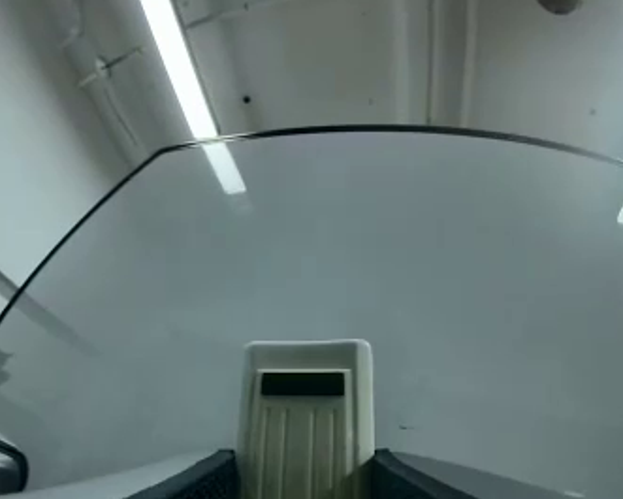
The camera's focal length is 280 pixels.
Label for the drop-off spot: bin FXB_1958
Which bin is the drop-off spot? Bin FXB_1958
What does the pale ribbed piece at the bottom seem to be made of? Plastic, by the look of it
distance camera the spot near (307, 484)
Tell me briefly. 79 millimeters.
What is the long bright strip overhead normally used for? Lighting the room
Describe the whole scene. A pale, ribbed gripper part with a black band sticks up from the bottom edge, in front of a broad, smooth grey surface with a dark curved rim. Behind the rim are pale walls or ceiling with pipes and a long bright light, which also seems to be reflected in the grey surface.
